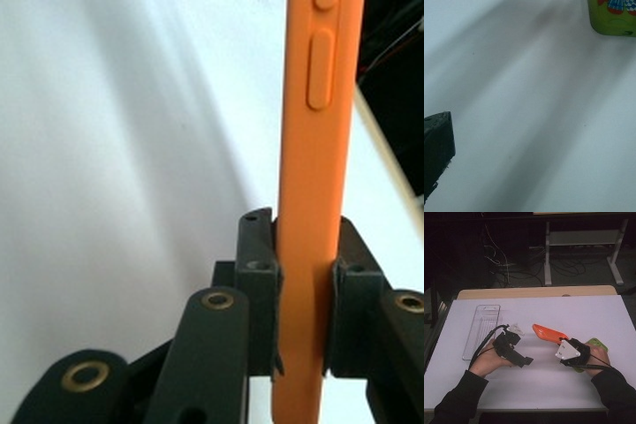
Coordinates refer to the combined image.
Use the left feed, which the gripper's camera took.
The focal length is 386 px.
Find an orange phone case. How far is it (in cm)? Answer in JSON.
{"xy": [317, 177], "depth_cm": 7.3}
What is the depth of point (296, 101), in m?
0.069
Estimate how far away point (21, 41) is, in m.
0.154
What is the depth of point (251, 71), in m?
0.280
